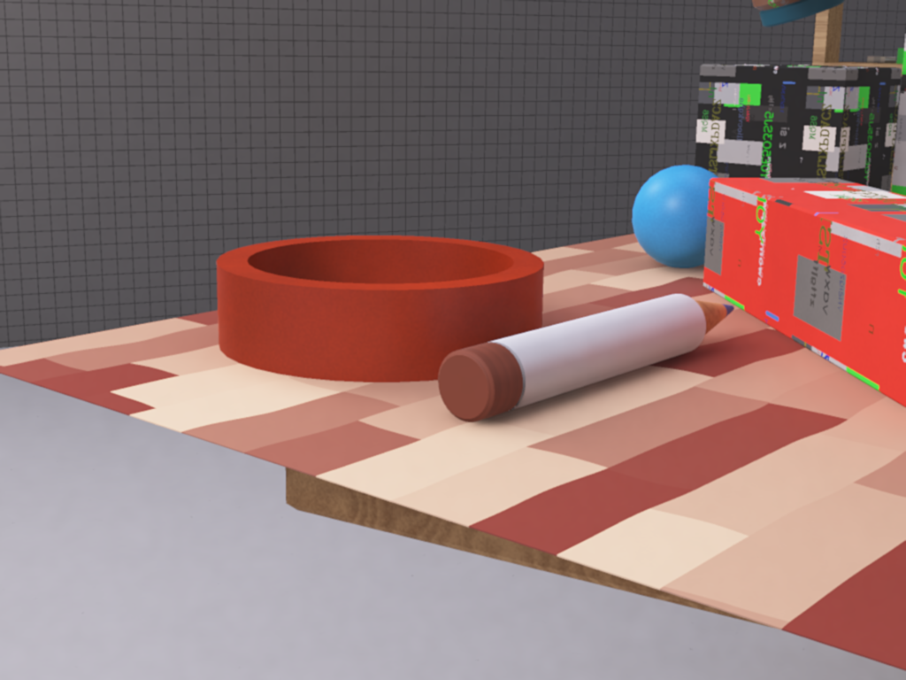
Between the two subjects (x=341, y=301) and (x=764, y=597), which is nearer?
(x=764, y=597)

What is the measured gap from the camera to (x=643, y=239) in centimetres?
49.3

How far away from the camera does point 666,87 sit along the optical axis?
3.478m

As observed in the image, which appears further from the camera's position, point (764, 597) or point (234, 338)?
point (234, 338)

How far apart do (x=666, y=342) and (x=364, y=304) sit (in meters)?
0.082

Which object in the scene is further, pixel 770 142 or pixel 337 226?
pixel 337 226

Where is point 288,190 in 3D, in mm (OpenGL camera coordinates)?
(-400, 364, -3136)

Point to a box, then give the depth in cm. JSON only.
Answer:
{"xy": [798, 121], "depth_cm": 58.4}

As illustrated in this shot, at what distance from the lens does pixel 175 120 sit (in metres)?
2.995

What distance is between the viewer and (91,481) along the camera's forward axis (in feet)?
6.824

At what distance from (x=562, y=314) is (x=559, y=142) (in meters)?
3.030

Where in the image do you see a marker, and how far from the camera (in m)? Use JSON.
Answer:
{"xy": [572, 354], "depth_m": 0.311}

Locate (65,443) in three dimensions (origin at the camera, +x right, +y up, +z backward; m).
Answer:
(-0.686, -0.182, -2.272)

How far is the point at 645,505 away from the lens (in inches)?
9.61

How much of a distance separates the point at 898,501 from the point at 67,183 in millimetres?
2879

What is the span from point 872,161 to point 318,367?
368mm

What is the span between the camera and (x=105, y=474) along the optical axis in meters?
2.115

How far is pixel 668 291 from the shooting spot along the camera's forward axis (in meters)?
0.455

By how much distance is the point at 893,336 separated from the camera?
317 millimetres
